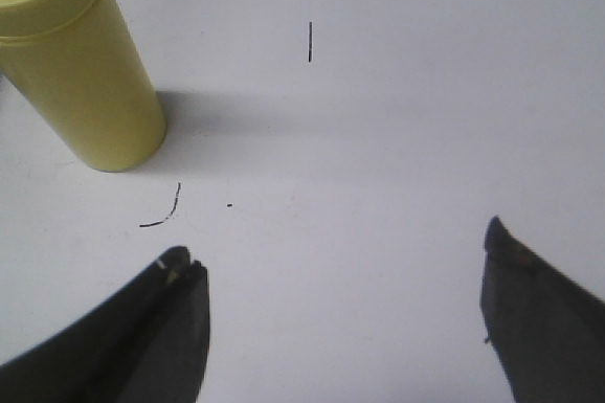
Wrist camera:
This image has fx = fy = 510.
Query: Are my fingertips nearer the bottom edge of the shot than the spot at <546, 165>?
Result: Yes.
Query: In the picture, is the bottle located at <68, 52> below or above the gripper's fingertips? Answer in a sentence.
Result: In the picture, the bottle located at <68, 52> is above the gripper's fingertips.
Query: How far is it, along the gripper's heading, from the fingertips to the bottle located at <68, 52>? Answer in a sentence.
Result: To be level with the bottle located at <68, 52>, the gripper must still advance 13.0 centimetres.
